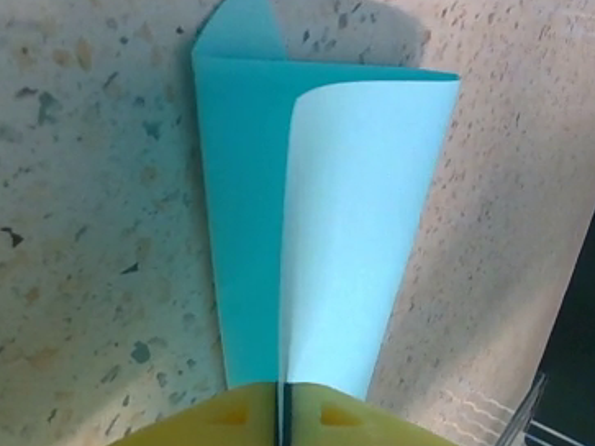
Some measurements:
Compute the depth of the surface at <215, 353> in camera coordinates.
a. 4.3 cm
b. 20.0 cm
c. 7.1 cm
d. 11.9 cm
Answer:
d
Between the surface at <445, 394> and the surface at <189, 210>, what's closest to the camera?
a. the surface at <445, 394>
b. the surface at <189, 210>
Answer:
b
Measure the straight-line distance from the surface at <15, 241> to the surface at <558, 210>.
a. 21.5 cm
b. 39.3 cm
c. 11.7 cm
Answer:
b
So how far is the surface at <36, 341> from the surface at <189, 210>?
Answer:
2.9 cm
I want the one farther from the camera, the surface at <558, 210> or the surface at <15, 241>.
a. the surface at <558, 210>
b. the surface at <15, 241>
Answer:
a
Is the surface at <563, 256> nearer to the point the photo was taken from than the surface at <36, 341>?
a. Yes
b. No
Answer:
b
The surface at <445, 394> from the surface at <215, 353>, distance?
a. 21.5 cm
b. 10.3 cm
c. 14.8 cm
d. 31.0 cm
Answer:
a
